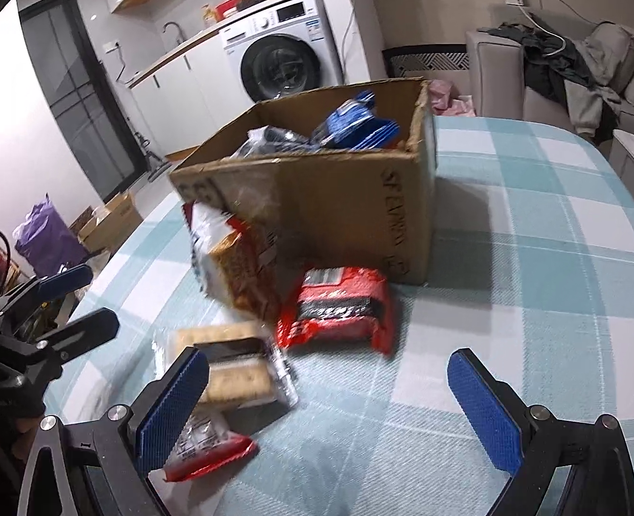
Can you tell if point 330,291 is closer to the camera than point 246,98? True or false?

true

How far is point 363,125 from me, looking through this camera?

18.3 cm

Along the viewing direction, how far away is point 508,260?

20.2 cm

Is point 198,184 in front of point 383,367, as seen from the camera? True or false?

false

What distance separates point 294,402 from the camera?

17.3 cm

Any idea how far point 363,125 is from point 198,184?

14.2 cm

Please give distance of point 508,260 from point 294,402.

19.9 cm

